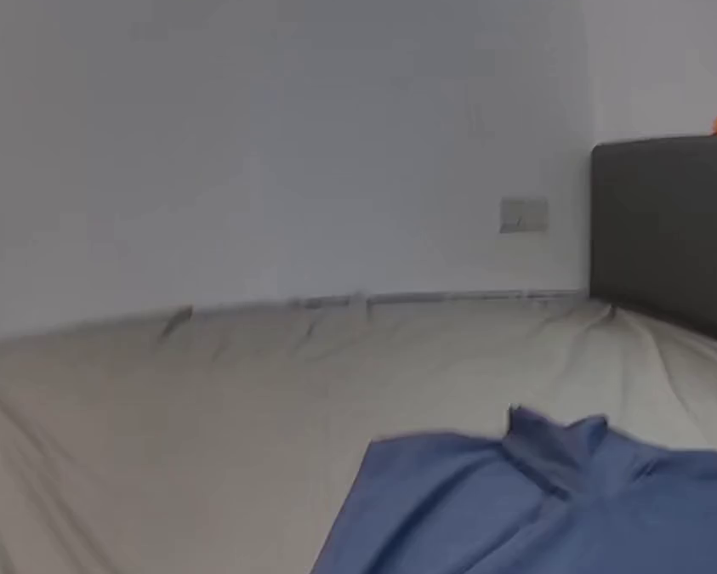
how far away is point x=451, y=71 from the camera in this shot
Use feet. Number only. 4.6
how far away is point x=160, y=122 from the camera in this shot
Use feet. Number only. 4.1
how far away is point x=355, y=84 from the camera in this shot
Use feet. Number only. 4.4
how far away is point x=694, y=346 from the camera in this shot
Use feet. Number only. 3.1
